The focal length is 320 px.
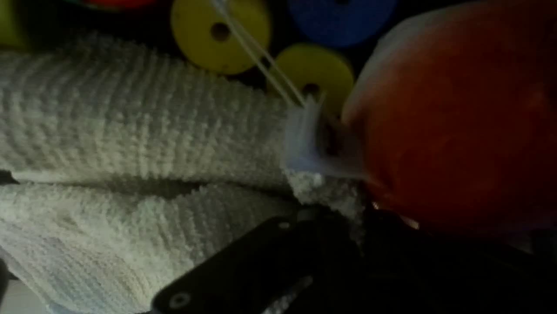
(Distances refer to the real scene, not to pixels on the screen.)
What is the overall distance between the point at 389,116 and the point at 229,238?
7.6 cm

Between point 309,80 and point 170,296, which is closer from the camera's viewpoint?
point 170,296

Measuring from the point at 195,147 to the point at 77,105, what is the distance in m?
0.045

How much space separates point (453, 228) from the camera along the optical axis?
110mm

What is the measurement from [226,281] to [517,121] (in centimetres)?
9.6

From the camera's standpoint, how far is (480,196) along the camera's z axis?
10.2 centimetres

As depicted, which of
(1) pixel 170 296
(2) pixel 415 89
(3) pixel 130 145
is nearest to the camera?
(1) pixel 170 296

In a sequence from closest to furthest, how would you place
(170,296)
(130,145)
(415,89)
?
(170,296), (415,89), (130,145)

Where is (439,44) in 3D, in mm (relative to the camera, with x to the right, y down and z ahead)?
(50, -36, 100)

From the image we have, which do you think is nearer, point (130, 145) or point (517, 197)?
point (517, 197)

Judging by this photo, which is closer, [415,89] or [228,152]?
[415,89]

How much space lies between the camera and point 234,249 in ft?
0.342

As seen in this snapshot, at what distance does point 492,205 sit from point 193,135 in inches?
4.26

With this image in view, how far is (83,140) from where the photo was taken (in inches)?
4.93

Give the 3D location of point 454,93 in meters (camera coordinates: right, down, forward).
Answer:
(0.054, -0.020, 0.100)

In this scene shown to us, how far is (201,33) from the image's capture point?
0.126m

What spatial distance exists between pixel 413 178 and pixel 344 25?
2.46 inches

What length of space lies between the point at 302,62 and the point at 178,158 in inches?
2.53

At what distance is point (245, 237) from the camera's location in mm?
111

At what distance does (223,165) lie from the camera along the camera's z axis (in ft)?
0.444

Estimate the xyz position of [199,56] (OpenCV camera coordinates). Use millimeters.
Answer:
(-33, -43, 132)

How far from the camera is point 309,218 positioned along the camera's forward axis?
0.406ft

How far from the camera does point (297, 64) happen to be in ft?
0.430
